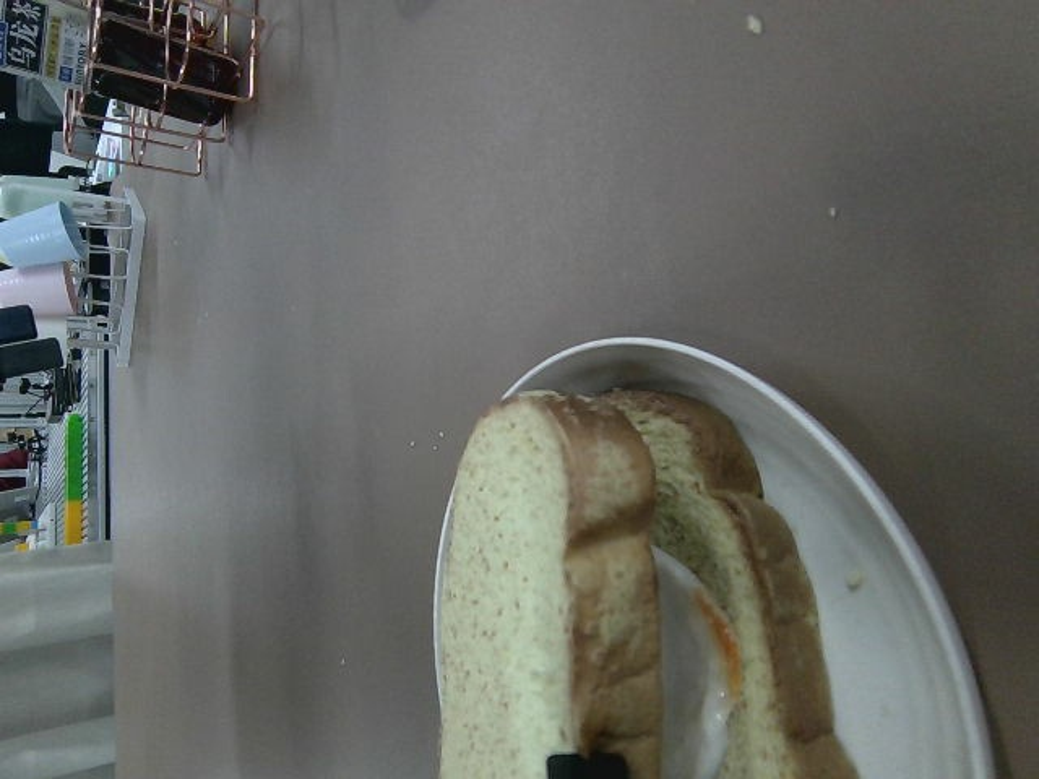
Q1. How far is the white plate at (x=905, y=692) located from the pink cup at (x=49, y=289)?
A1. 1.086 metres

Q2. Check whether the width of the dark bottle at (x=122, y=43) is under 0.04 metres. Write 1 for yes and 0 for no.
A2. 0

